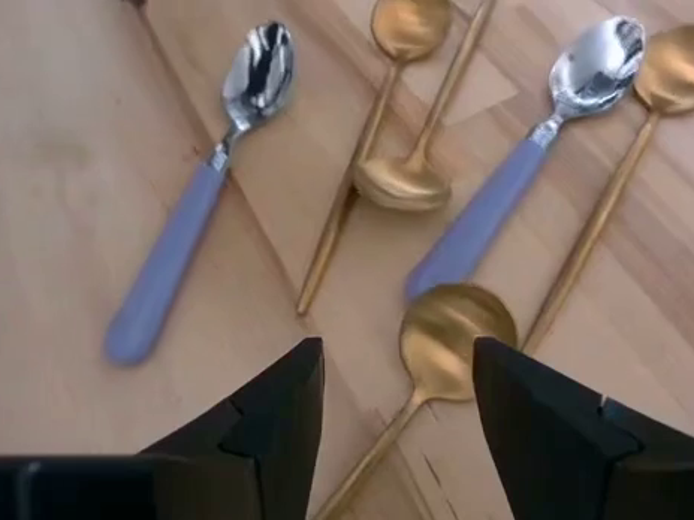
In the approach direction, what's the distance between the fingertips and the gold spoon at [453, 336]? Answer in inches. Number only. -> 1.7
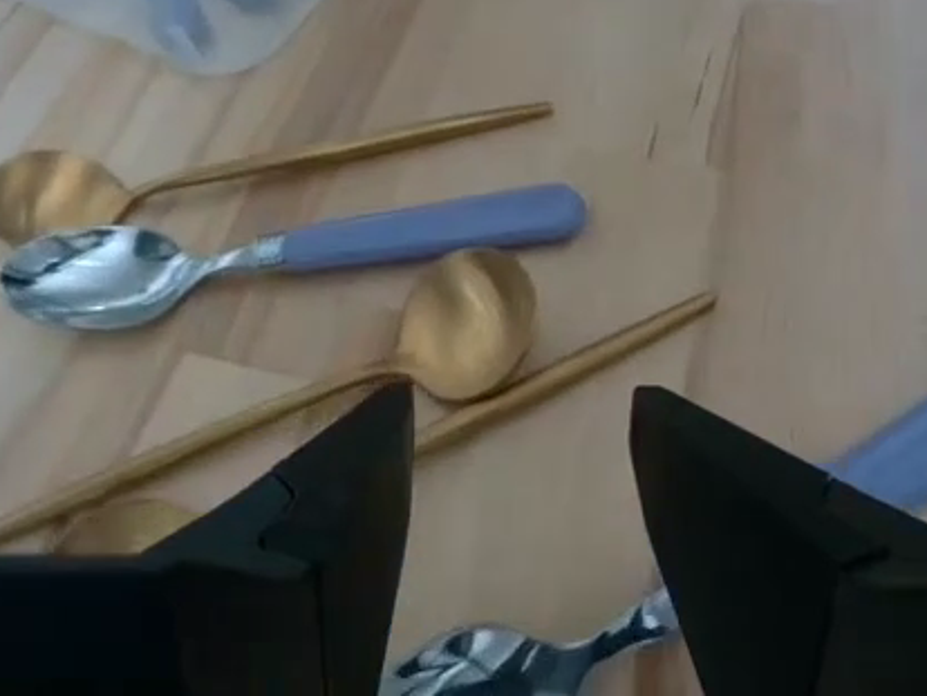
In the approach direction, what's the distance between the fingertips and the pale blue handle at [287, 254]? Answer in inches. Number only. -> 4.1
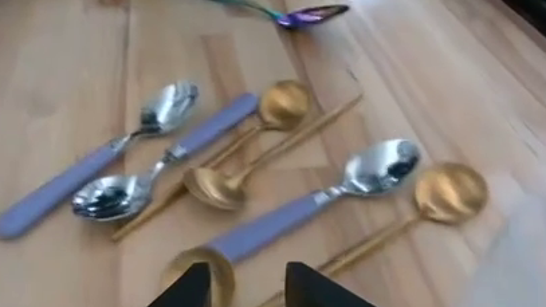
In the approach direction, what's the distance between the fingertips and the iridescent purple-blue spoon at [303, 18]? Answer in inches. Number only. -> 12.9
